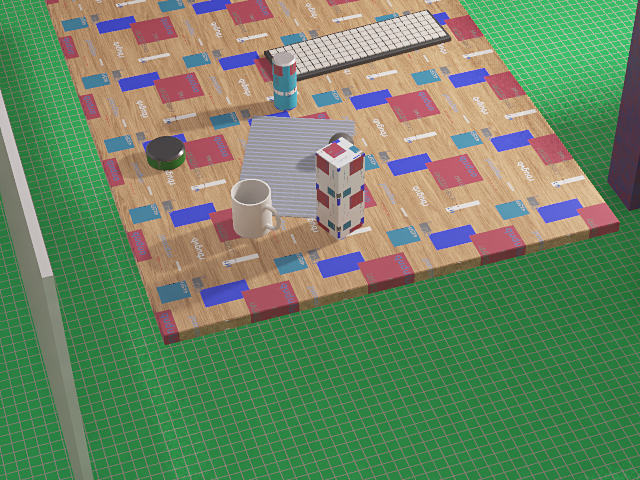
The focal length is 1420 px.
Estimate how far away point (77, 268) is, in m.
4.232
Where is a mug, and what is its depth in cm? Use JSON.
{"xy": [253, 209], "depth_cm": 288.3}
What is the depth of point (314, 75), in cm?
333.2
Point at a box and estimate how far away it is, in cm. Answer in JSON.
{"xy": [340, 188], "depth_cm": 283.6}
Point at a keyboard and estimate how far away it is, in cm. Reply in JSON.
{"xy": [364, 44], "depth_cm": 340.1}
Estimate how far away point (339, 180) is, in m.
2.819
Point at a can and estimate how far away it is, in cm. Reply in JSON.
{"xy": [284, 81], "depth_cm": 318.2}
